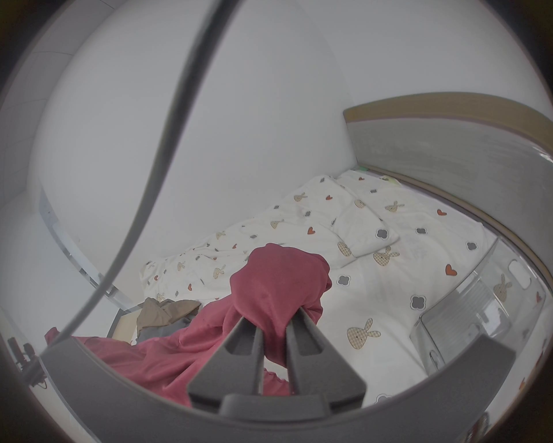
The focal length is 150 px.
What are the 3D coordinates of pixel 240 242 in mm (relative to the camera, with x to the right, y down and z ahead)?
(-204, 121, 845)

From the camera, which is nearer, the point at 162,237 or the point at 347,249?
the point at 347,249

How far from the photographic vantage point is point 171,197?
2.971ft

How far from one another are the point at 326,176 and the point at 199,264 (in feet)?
3.050

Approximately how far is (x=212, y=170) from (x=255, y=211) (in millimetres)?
398

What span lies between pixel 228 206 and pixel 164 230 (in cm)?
57.9

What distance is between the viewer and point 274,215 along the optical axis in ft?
2.832

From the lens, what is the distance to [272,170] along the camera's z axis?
942 mm

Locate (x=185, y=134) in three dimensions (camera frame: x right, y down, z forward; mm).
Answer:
(-559, -537, 754)

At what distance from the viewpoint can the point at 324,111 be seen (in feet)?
2.701

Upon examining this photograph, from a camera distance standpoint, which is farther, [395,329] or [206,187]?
[206,187]

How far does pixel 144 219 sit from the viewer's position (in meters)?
0.931

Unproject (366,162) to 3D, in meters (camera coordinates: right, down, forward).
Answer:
(0.621, -0.400, 0.886)

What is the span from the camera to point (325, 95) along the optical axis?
2.542 feet

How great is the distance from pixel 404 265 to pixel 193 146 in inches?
46.12

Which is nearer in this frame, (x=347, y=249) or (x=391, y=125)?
(x=347, y=249)

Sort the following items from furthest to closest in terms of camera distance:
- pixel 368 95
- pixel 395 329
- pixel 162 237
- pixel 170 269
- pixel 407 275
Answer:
pixel 162 237 > pixel 170 269 > pixel 368 95 > pixel 407 275 > pixel 395 329

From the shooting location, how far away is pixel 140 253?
1.043m

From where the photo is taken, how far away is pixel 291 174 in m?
0.973

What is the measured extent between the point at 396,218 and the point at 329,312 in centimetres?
45.1

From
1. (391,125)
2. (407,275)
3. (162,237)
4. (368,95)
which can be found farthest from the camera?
(162,237)

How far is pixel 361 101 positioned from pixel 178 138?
1.211m

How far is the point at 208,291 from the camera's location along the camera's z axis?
683 millimetres
